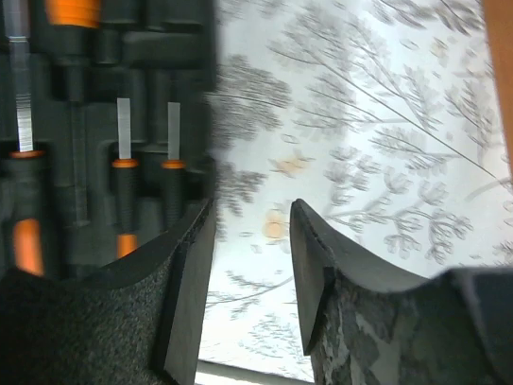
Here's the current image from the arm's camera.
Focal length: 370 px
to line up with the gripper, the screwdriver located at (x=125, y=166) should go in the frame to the right.
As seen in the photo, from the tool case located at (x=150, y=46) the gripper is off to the right.
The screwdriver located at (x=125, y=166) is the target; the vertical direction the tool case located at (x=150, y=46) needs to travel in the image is down.
